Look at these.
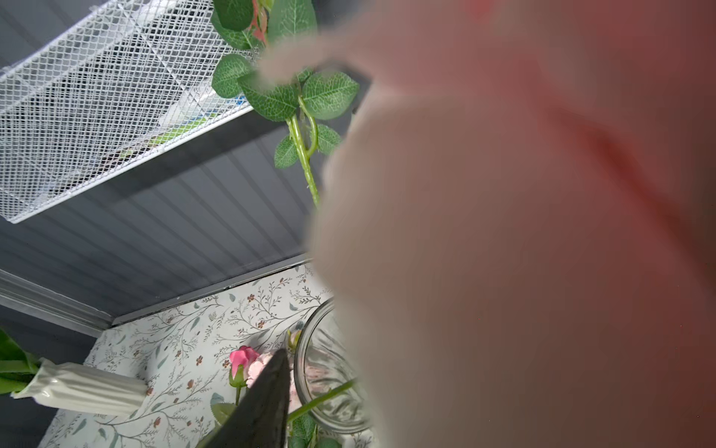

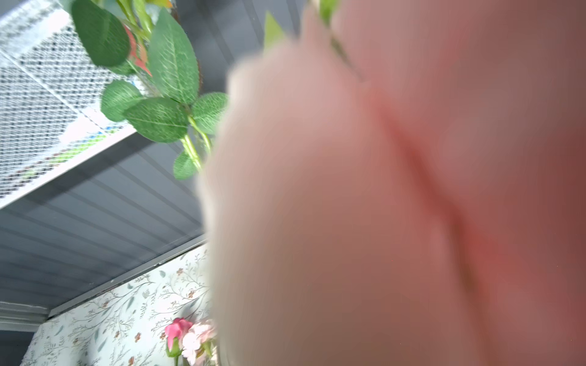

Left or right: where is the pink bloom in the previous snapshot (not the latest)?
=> left
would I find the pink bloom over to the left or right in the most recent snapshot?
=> left
